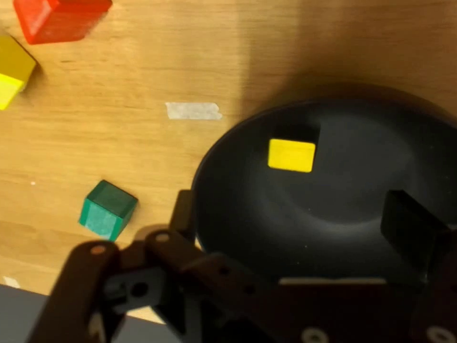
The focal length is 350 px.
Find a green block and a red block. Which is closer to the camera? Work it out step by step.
Green block: at (109, 205), depth ≈ 30.1 cm
Red block: at (56, 20), depth ≈ 19.8 cm
Comparison: 19.8 < 30.1
Answer: red block
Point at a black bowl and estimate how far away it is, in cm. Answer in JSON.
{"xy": [289, 220], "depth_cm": 27.3}
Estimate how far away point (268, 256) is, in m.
0.268
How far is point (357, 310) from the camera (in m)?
0.085
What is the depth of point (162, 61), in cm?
23.2
